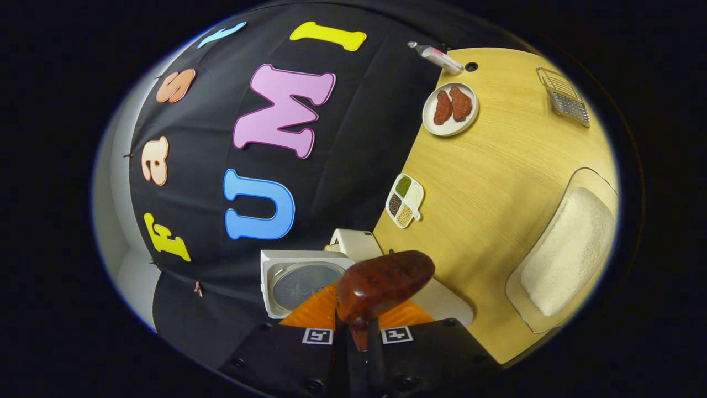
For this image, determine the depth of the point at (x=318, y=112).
Roughly 20.9 inches from the viewpoint.
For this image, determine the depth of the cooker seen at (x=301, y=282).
Roughly 14.4 inches from the viewpoint.
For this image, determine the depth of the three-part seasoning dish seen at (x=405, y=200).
Roughly 21.7 inches from the viewpoint.
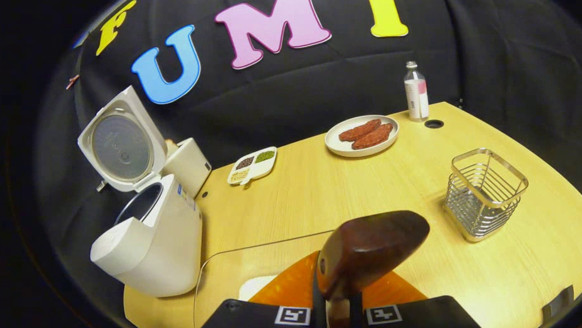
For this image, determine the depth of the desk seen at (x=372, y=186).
Roughly 14.3 inches from the viewpoint.
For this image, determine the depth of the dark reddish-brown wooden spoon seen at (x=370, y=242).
Roughly 2.3 inches from the viewpoint.
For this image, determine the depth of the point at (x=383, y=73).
Roughly 25.4 inches from the viewpoint.
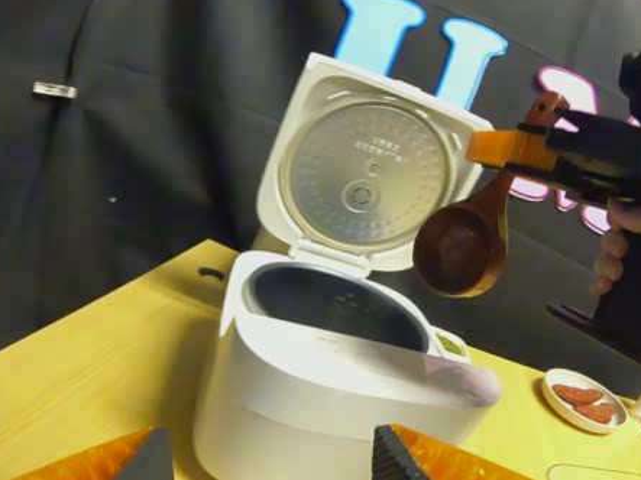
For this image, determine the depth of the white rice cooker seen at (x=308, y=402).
Roughly 11.6 inches from the viewpoint.
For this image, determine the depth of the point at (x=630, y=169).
Roughly 8.7 inches from the viewpoint.
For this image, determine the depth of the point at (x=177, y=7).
Roughly 32.4 inches from the viewpoint.
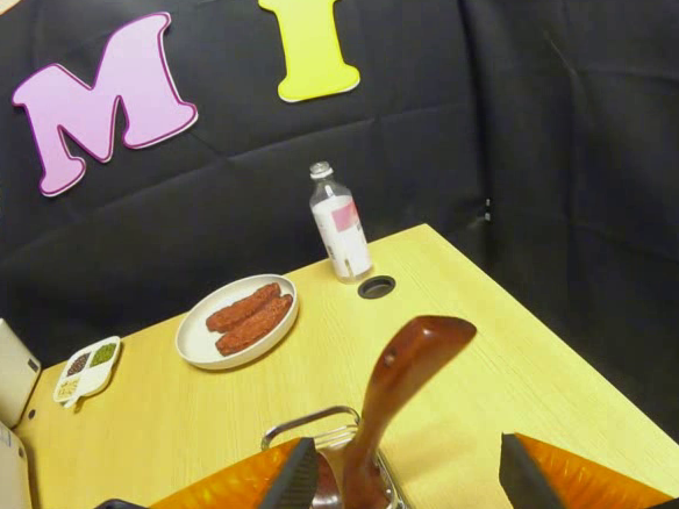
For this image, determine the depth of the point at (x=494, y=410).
Roughly 11.3 inches from the viewpoint.
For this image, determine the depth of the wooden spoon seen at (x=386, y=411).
Roughly 6.3 inches from the viewpoint.
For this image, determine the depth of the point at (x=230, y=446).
Roughly 13.3 inches from the viewpoint.
